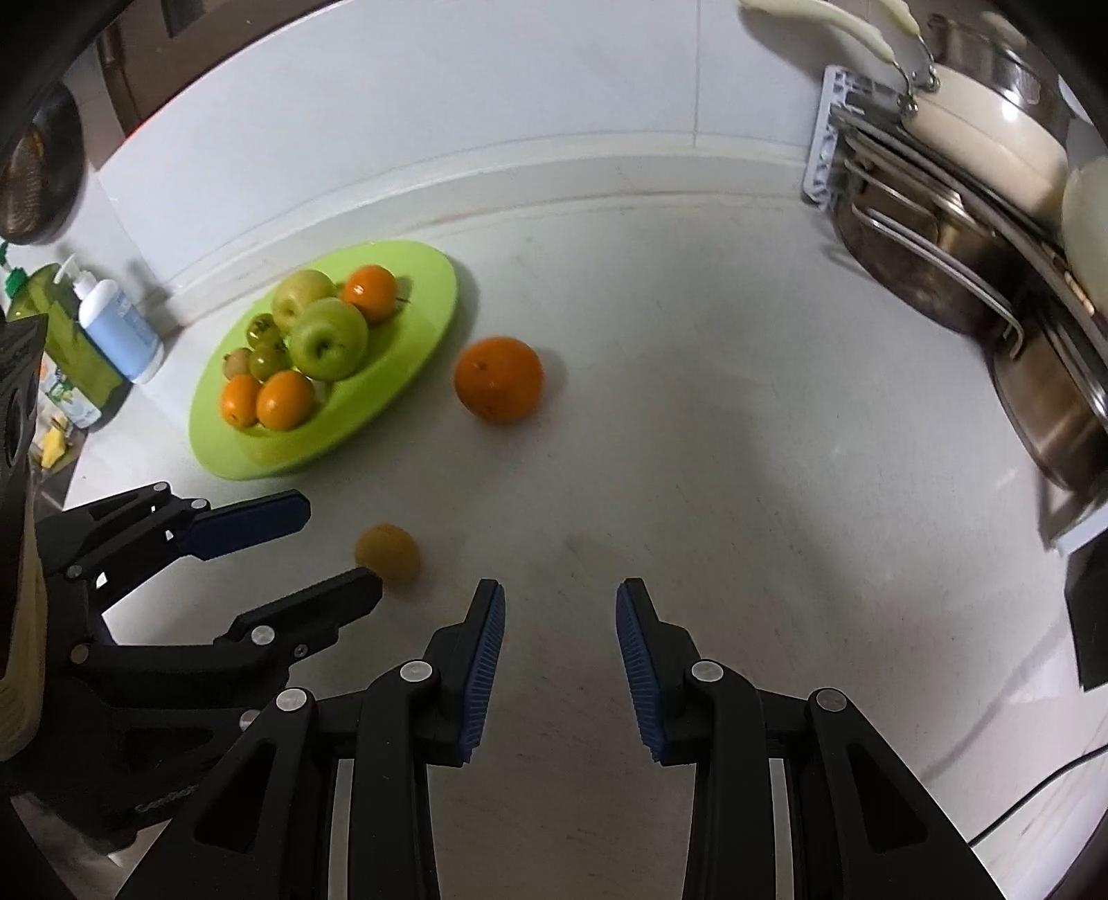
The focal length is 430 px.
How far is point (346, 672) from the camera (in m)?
0.157
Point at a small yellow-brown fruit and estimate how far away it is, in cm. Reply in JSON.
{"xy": [387, 551], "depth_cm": 16.0}
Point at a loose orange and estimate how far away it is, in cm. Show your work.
Pixel: (499, 379)
Edges: (453, 375), (543, 385)
Span in pixels = √((543 − 453)² + (385 − 375)²) = 91 px
Physical span ≈ 4.3 cm
Distance from the camera = focal length × physical span ÷ span in pixels = 430 × 4.3 ÷ 91 = 20.3 cm
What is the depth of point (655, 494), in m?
0.186
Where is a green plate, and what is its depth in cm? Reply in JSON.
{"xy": [409, 359], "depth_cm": 21.6}
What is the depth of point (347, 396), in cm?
22.2
